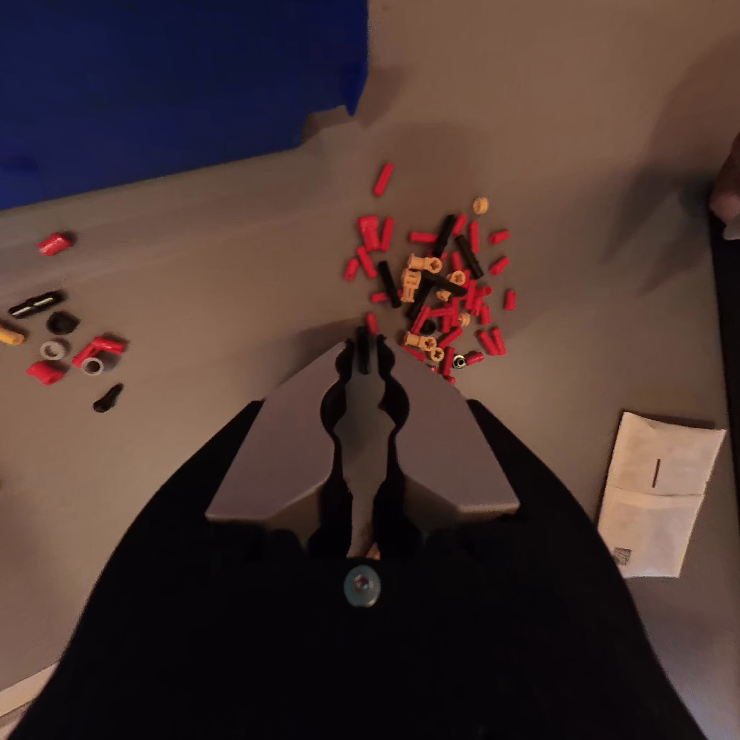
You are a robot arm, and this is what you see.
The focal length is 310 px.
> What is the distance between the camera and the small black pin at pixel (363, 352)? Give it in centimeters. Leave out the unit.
15.5
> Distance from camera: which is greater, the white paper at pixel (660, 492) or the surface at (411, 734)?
white paper at pixel (660, 492)
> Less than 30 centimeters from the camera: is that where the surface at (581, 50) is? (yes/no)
Yes
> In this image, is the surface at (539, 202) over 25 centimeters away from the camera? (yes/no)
No
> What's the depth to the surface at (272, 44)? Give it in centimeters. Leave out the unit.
7.9
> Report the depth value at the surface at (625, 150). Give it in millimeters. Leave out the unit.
180
